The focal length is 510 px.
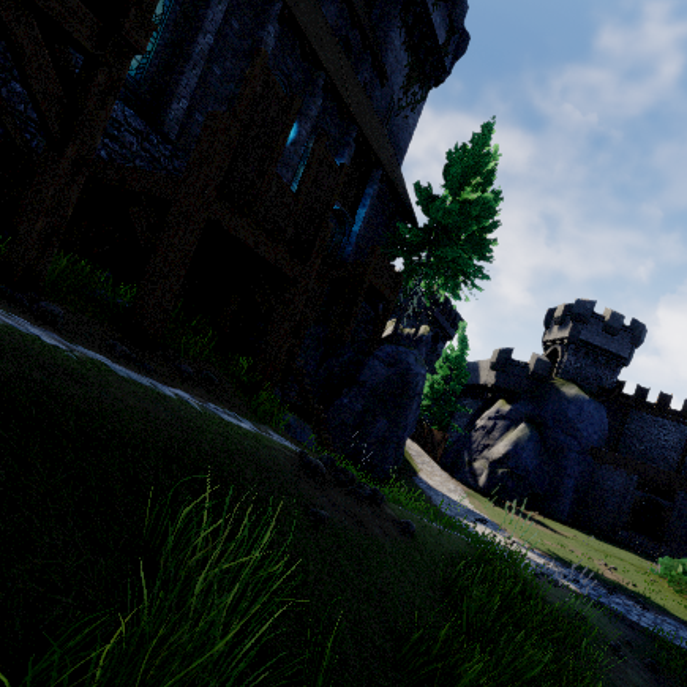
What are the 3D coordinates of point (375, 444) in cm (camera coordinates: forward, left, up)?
(2280, -149, -468)

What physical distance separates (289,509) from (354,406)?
729 inches

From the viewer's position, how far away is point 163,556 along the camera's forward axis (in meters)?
2.45

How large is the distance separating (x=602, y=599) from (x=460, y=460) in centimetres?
2450

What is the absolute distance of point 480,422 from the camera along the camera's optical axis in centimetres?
3914

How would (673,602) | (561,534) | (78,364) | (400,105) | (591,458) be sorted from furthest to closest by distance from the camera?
(591,458), (400,105), (561,534), (673,602), (78,364)

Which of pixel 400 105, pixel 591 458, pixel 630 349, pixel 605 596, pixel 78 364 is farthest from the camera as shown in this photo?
pixel 630 349

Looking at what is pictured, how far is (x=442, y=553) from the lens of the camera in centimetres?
623

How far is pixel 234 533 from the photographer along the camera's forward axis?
3.16 metres

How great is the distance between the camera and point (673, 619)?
14.0m

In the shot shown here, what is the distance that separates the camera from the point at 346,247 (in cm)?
2468

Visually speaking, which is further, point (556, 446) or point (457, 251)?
point (556, 446)

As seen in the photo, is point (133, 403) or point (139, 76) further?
point (139, 76)

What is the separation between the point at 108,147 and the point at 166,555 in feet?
43.1

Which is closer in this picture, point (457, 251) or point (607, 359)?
point (457, 251)

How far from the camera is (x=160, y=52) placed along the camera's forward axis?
579 inches

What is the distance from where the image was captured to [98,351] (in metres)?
5.49

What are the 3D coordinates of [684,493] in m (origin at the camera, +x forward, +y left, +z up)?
(31.68, -23.57, -10.33)

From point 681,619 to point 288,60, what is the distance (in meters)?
22.8

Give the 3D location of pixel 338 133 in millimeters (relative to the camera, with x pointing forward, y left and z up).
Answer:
(22148, 70, 8585)

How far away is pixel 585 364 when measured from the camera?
40569mm

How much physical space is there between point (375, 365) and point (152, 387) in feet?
61.7

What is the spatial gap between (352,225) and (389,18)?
1331 centimetres
